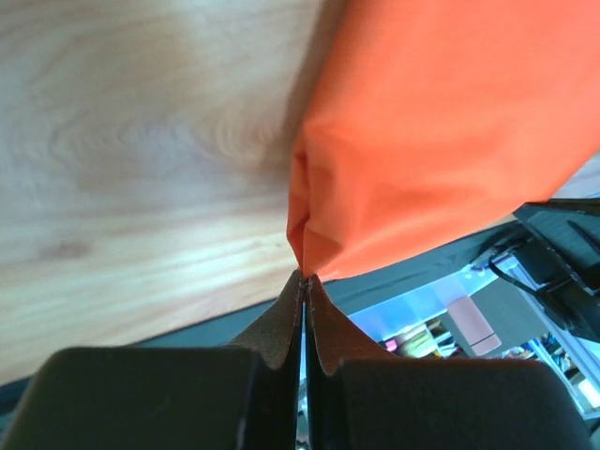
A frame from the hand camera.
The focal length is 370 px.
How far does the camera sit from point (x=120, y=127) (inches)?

3.7 inches

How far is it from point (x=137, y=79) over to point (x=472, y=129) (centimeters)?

13.7 centimeters

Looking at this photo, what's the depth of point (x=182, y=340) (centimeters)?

24.6 centimeters

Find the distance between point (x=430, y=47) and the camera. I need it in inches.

4.4 inches

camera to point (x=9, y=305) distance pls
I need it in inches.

5.4 inches

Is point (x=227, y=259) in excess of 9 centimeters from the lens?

yes

